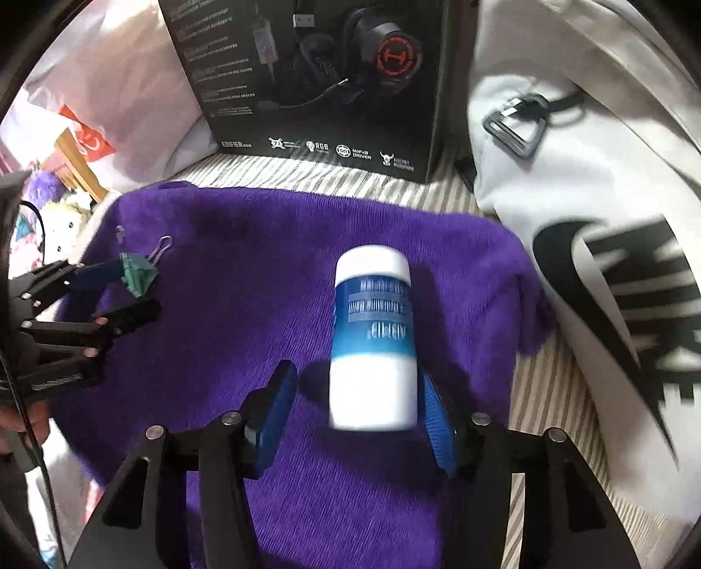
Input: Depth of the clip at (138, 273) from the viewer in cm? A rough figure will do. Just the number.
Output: 15
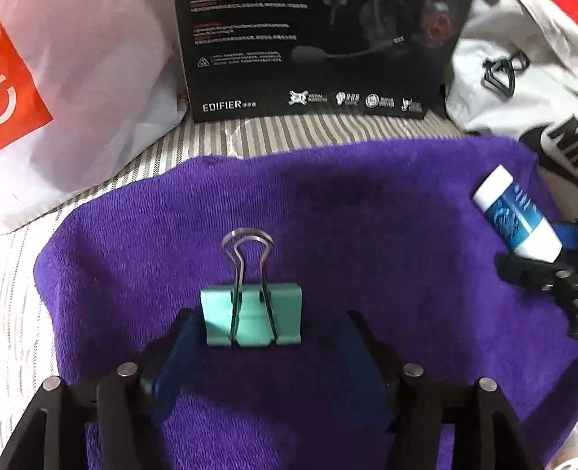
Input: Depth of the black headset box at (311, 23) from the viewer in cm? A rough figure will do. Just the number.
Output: 14
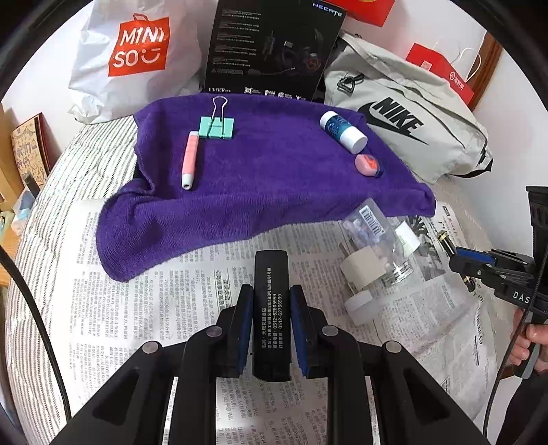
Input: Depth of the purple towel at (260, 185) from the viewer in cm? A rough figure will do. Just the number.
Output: 20
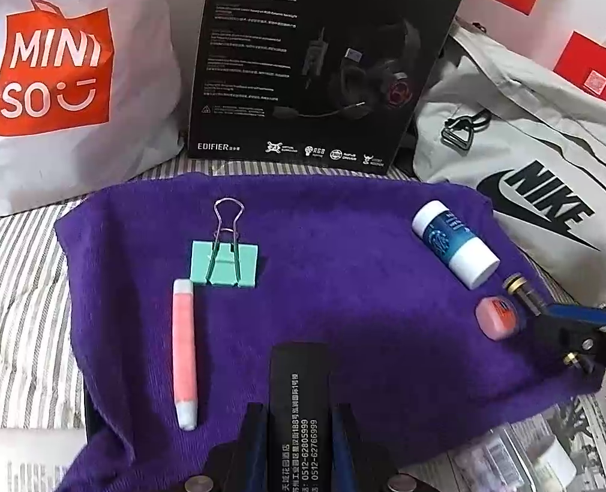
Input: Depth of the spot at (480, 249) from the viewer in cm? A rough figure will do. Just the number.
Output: 27
